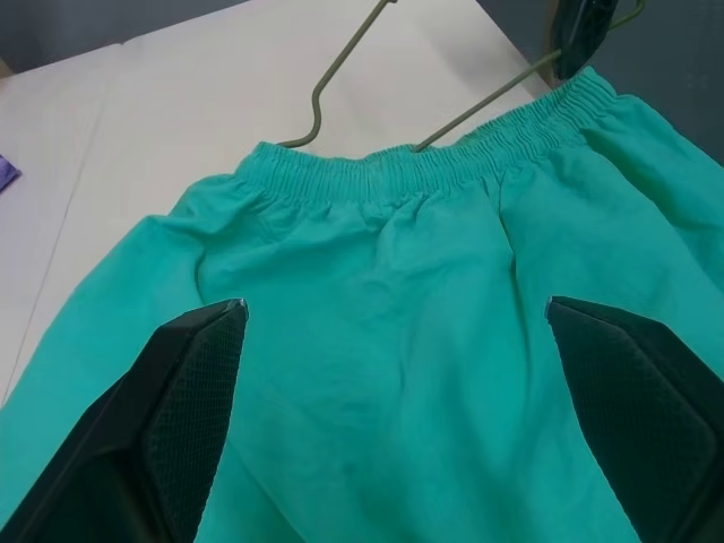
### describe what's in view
A green garment with a gathered elastic waistband lies spread over a white surface, with a bent metal wire at its waistband, a dark gripper-like part at the top right, and two black gripper fingers in the foreground.

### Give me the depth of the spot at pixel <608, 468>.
Roughly 8.2cm.

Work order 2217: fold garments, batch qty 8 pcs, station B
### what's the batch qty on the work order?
8 pcs

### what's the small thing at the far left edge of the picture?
It's a small purple item, mostly cut off by the frame, so I can't tell exactly what it is.

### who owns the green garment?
Can't tell who owns it from the photo.

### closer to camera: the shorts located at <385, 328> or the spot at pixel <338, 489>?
The spot at pixel <338, 489>.

